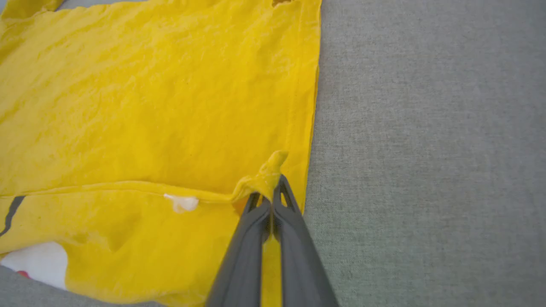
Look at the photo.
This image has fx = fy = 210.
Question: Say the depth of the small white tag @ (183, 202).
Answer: That's 12.6cm.

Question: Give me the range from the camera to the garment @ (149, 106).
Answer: The camera is 15.8cm from the garment @ (149, 106).

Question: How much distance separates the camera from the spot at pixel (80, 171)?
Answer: The depth is 14.8cm.

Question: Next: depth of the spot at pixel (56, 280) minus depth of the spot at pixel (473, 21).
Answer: -3.9cm.

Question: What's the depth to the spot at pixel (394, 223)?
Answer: Around 12.2cm.

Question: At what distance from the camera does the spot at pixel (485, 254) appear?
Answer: Its depth is about 11.4cm.

